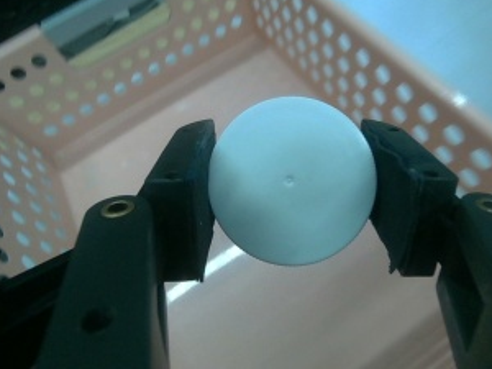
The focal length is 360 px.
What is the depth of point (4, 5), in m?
1.473
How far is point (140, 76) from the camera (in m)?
0.271
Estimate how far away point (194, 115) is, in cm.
27.2
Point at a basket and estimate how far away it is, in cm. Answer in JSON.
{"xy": [63, 127], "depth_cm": 26.5}
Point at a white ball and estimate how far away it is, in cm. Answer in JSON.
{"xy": [294, 181], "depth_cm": 8.9}
